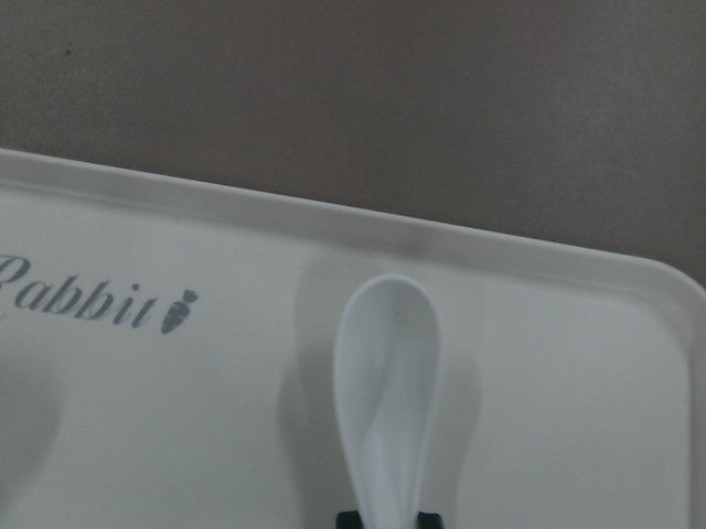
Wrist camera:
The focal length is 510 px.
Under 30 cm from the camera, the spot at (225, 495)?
yes

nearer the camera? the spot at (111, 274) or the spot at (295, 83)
spot at (111, 274)

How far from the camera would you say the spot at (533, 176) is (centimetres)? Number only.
20.7

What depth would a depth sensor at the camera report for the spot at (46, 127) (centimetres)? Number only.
20.1

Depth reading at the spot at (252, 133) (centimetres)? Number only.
20.5

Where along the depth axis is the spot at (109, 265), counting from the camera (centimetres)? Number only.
18.5

